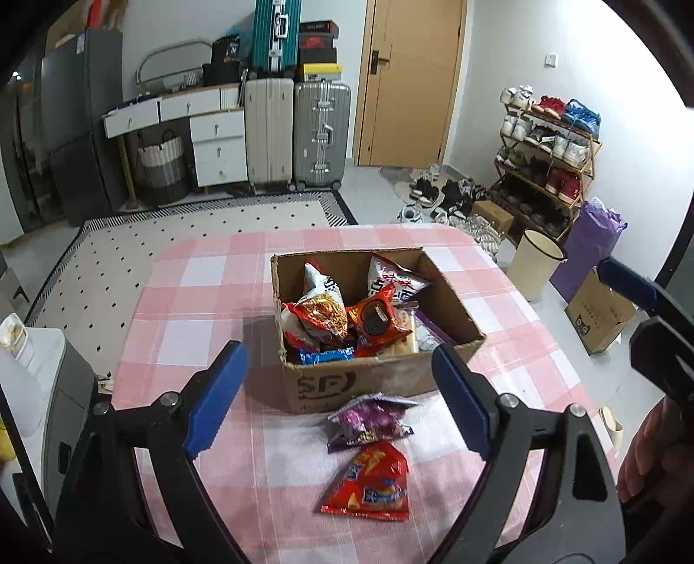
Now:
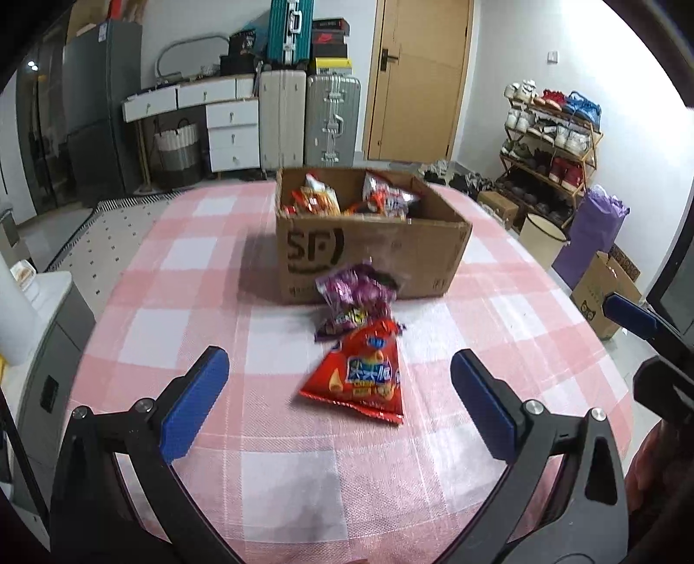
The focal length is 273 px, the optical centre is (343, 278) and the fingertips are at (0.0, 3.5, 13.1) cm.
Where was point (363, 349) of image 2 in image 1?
[377, 484]
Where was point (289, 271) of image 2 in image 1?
[299, 399]
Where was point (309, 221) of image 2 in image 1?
[320, 369]
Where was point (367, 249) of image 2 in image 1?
[378, 379]
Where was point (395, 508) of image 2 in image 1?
out of view
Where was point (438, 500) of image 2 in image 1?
out of view
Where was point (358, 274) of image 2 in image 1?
[370, 405]
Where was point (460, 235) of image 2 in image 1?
[473, 349]
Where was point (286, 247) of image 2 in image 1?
[296, 387]
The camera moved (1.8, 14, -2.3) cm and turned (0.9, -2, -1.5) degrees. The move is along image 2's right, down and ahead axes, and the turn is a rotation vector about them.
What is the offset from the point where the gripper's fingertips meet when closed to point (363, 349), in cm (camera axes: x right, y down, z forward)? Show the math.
Match in image 1: (377, 484)
Lens distortion: too large to triangulate
Estimated depth ≈ 24.5 cm
Right of the camera ≈ 1.9 cm
Down from the camera ≈ 6.5 cm
Offset = (right, down, depth) - fingertips = (1.9, 6.5, 24.5) - (0.0, 3.5, 13.1) = (1.9, 3.0, 11.4) cm
Between the fingers? no
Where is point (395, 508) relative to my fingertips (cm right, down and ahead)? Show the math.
Match in image 1: out of view, so can't triangulate
Estimated depth ≈ 15.9 cm
Right of the camera ≈ 4.3 cm
Down from the camera ≈ 18.8 cm
Offset = (right, down, depth) - fingertips = (4.3, 18.8, 15.9) - (0.0, 3.5, 13.1) = (4.3, 15.3, 2.8) cm
Between the fingers? no
